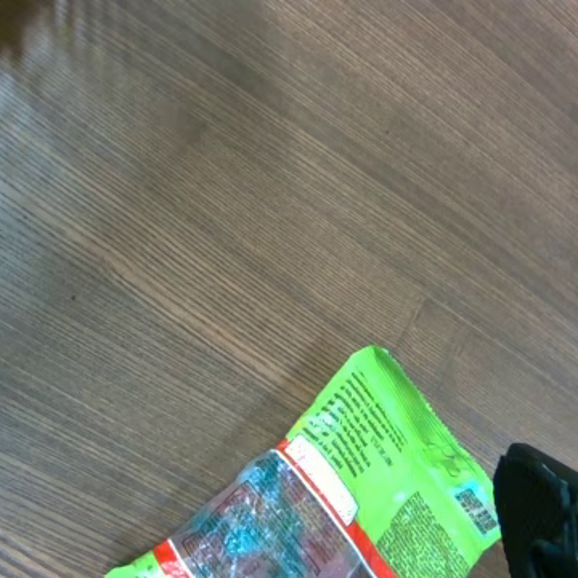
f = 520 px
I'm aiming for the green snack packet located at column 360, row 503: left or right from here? right
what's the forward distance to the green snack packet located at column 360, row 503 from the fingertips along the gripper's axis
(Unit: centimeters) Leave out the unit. 11.4
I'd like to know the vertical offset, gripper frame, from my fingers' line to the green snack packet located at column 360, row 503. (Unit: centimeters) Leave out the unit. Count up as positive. -13.6
